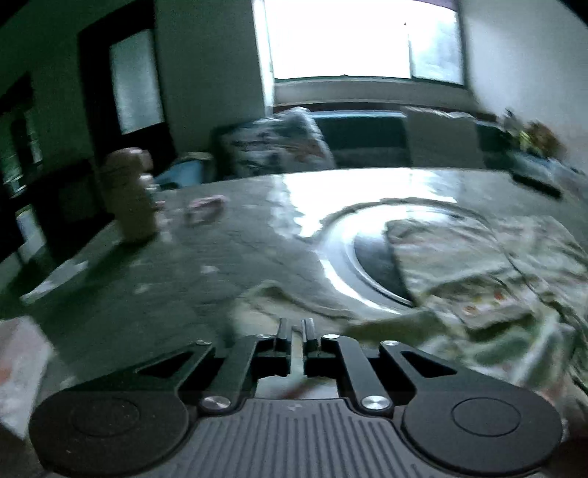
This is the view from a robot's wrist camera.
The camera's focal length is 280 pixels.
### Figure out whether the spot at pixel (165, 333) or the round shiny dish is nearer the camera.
The spot at pixel (165, 333)

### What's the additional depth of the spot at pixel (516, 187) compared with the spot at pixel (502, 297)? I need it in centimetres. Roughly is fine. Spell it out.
Twenty-seven centimetres

